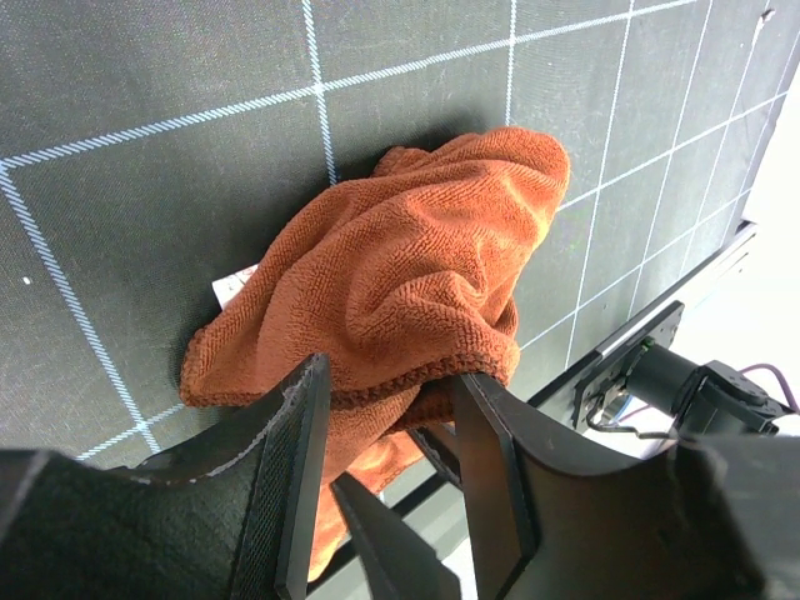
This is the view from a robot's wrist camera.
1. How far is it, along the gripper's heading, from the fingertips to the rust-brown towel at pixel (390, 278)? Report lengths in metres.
0.034 metres.
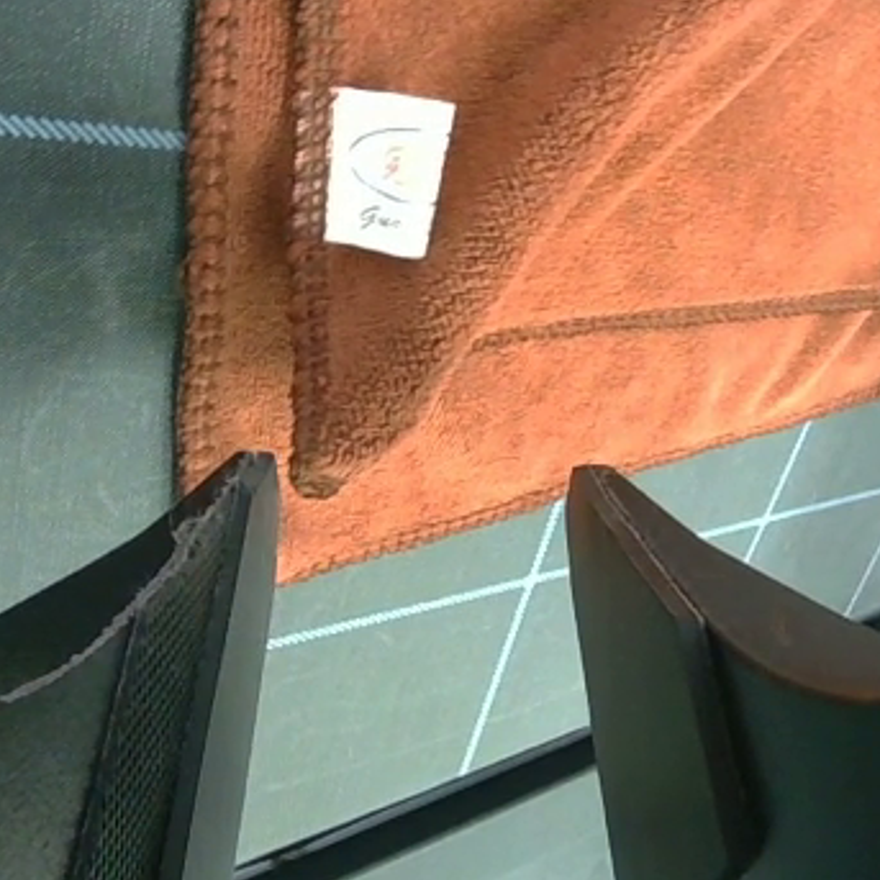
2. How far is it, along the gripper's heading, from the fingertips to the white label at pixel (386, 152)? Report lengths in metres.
0.043 metres.
